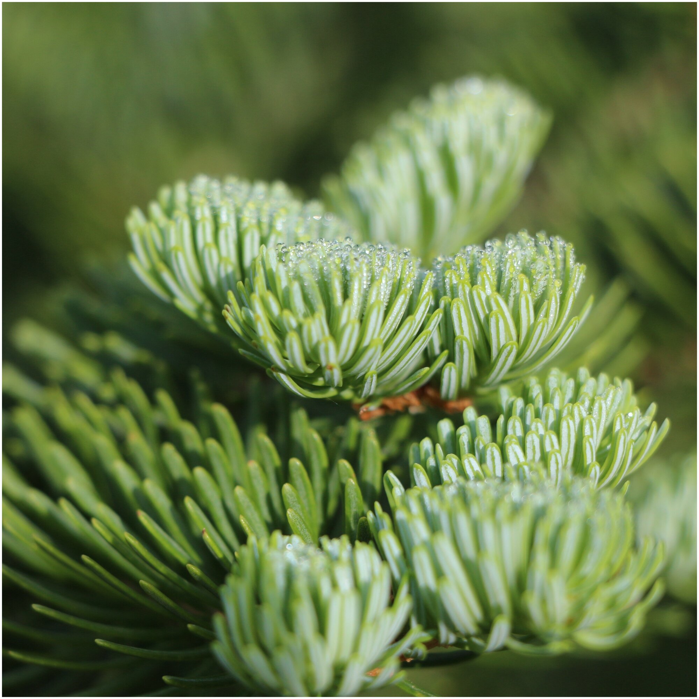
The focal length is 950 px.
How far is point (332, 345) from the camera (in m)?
0.12
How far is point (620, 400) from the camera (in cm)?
12.2
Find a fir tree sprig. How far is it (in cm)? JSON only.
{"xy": [520, 563], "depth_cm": 10.5}
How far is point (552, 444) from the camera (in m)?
0.12
